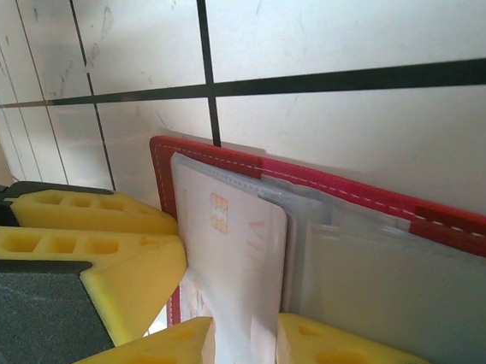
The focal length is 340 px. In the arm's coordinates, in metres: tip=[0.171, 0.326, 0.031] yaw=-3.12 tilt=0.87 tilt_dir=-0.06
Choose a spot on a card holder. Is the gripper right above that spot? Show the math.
Card holder: pixel (468, 227)
Where the gripper would land: (268, 318)
Gap right in the image ~ 0.040 m
Gap up in the image ~ 0.041 m
Image right, in the arm's axes = (cos(yaw), sin(yaw)) = (cos(-3.12), sin(-3.12)) = (-1.000, -0.022)
Image up, in the arm's axes = (-sin(yaw), cos(yaw)) = (0.022, -1.000)
Move = gap right * image right + gap up * image up = 0.040 * (-1.000, -0.022) + 0.041 * (0.022, -1.000) = (-0.039, -0.042) m
New position = tip + move = (0.171, 0.326) + (-0.039, -0.042) = (0.132, 0.284) m
Length of the move = sqrt((-0.039)**2 + (-0.042)**2) = 0.057 m
Lined up (within 0.02 m)? 0.057 >= 0.02, so no
